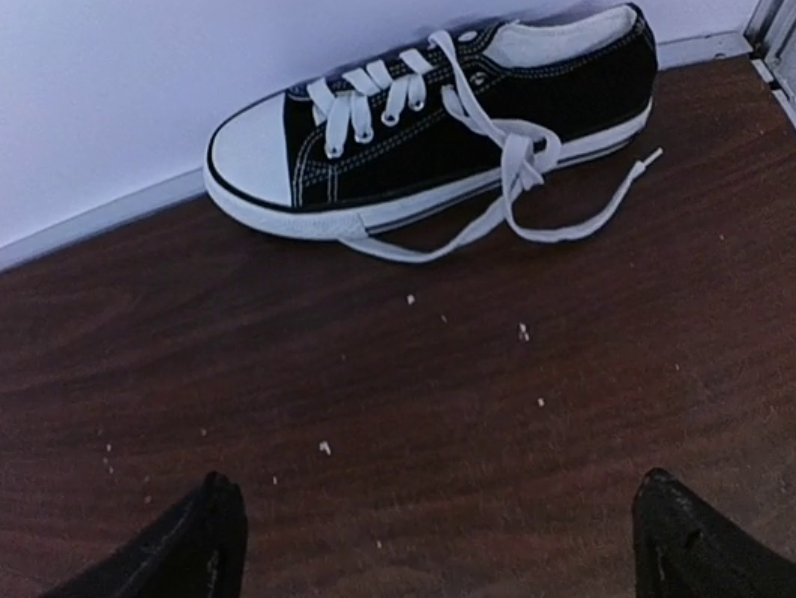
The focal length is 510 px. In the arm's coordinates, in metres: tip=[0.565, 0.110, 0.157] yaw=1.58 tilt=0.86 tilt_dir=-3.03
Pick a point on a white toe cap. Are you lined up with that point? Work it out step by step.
White toe cap: at (248, 146)
Where the gripper would land if lowered straight down: (472, 480)
Error right in the image ≈ -0.107 m
Error up in the image ≈ 0.161 m
Image right, in the arm's axes = (cos(yaw), sin(yaw)) = (cos(1.58), sin(1.58)) = (-0.009, 1.000)
Image up, in the arm's axes = (-sin(yaw), cos(yaw)) = (-1.000, -0.009)
Move = error right × image right + error up × image up = -0.107 × (-0.009, 1.000) + 0.161 × (-1.000, -0.009) = (-0.160, -0.108) m
Target = tip + move = (0.565, 0.110) + (-0.160, -0.108) = (0.405, 0.002) m
Distance to move = √((-0.160)² + (-0.108)²) = 0.193 m
Lined up (within 0.02 m)? 0.193 ≥ 0.02, so no
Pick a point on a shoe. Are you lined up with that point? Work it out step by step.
Shoe: at (362, 151)
Where the gripper would land if lowered straight down: (472, 480)
Error right in the image ≈ -0.046 m
Error up in the image ≈ 0.154 m
Image right, in the arm's axes = (cos(yaw), sin(yaw)) = (cos(1.58), sin(1.58)) = (-0.009, 1.000)
Image up, in the arm's axes = (-sin(yaw), cos(yaw)) = (-1.000, -0.009)
Move = error right × image right + error up × image up = -0.046 × (-0.009, 1.000) + 0.154 × (-1.000, -0.009) = (-0.154, -0.047) m
Target = tip + move = (0.565, 0.110) + (-0.154, -0.047) = (0.411, 0.063) m
Distance to move = √((-0.154)² + (-0.047)²) = 0.161 m
Lined up (within 0.02 m)? 0.161 ≥ 0.02, so no
